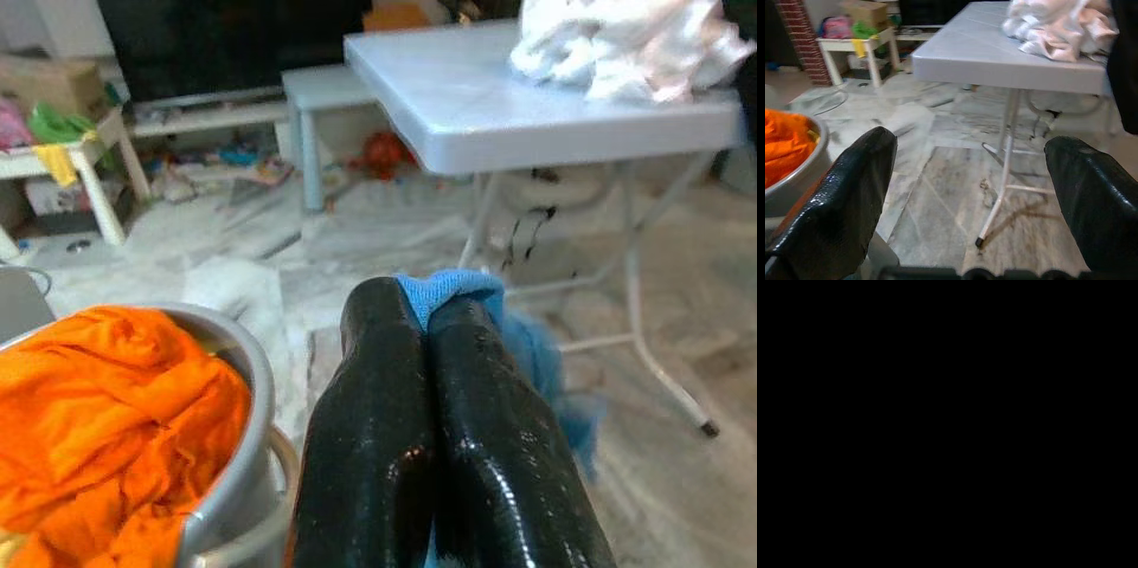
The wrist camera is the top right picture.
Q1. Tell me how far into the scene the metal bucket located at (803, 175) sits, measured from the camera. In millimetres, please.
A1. 418 millimetres

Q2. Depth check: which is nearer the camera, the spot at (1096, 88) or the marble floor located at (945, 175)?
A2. The spot at (1096, 88)

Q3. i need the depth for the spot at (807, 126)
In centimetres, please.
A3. 53.6 centimetres

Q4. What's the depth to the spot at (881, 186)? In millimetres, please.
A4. 85 millimetres

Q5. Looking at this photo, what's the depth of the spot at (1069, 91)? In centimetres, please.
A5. 36.6 centimetres

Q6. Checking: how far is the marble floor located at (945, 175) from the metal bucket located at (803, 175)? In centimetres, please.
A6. 78.1 centimetres

